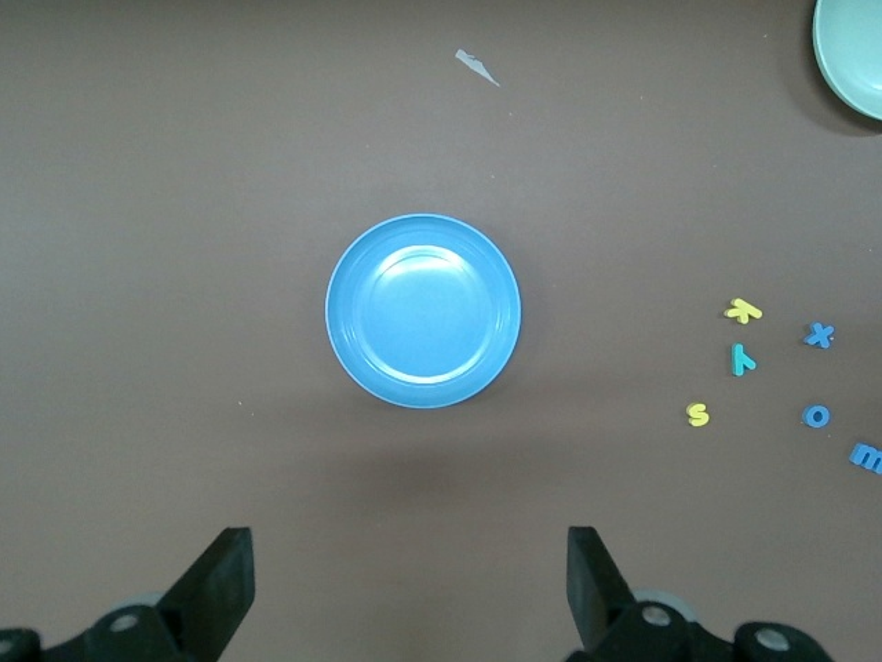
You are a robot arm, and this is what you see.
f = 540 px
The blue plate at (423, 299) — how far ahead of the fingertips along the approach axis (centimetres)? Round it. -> 40 cm.
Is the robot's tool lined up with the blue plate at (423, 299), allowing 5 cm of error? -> No.
